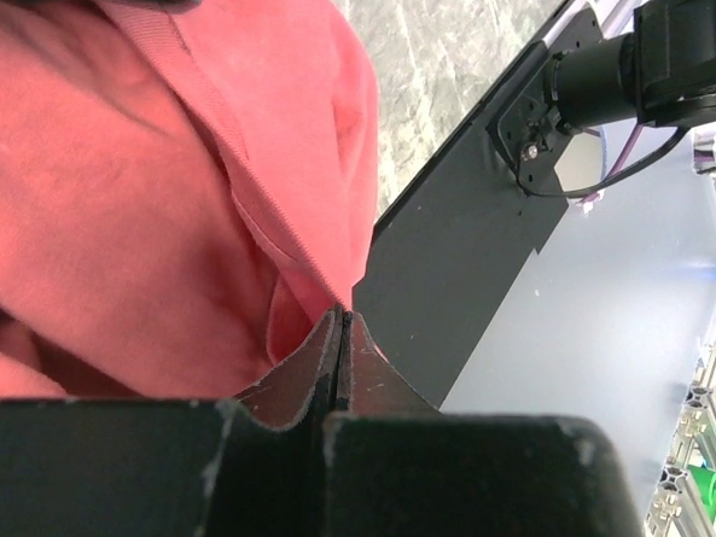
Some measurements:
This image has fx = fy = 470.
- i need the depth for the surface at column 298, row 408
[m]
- Approx. 0.075 meters
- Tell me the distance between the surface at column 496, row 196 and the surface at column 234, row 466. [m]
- Approx. 0.340 meters
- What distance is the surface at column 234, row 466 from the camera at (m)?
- Approx. 0.040 meters
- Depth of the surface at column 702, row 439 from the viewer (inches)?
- Approx. 24.4 inches
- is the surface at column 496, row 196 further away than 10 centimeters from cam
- Yes
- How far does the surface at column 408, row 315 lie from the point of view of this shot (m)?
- Approx. 0.298 meters
